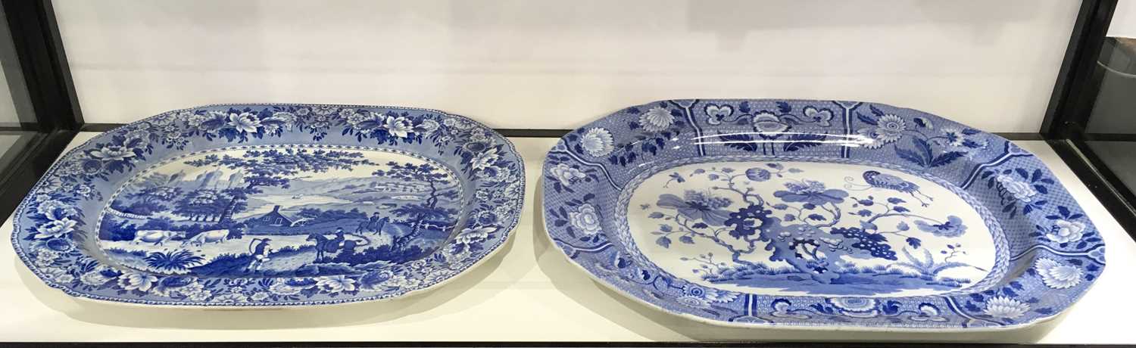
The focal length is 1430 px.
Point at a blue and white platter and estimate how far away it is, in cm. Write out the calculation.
Pixel: (819, 218)
Edges: (547, 191), (1101, 245)
Size in pixels = √((1101 − 547)² + (245 − 191)²) = 557 px
Actual size ≈ 48.0 cm
Distance = focal length × actual size ÷ size in pixels = 1430 × 48.0 ÷ 557 = 123.2 cm
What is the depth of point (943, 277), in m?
1.167
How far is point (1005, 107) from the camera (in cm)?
140.8
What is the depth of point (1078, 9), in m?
1.342
